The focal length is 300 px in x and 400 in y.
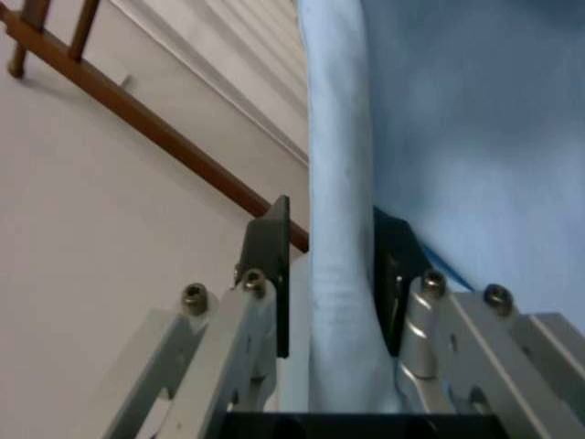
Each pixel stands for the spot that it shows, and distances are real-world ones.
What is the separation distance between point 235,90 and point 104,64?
420mm

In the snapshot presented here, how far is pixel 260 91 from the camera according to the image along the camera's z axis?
108.9cm

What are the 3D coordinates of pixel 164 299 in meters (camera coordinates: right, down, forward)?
(-0.258, 0.121, 0.609)

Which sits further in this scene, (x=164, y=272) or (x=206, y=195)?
(x=206, y=195)

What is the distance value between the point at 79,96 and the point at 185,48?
1.360 feet

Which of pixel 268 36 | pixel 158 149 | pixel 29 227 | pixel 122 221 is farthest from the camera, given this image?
pixel 268 36

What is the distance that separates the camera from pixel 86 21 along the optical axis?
609mm

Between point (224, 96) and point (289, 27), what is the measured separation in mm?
306

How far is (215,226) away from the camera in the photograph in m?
0.79

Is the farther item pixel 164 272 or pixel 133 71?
pixel 133 71

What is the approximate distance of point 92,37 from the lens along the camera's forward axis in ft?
2.71

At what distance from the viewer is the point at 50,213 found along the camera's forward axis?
1.786ft

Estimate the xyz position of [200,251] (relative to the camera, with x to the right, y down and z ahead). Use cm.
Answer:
(-21.8, 5.5, 72.2)

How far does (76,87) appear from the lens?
0.71 metres

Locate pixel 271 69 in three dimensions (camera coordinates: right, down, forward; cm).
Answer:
(-6.5, -40.1, 104.3)

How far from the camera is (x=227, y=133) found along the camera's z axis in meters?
1.04

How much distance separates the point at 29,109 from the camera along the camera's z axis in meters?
0.61

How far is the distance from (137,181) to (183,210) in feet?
0.38

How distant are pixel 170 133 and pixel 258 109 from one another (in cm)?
47.2

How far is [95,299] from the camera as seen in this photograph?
20.81 inches

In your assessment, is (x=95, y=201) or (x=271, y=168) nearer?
(x=95, y=201)

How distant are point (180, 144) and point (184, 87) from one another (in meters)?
0.35

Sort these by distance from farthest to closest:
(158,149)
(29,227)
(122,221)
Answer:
(158,149), (122,221), (29,227)
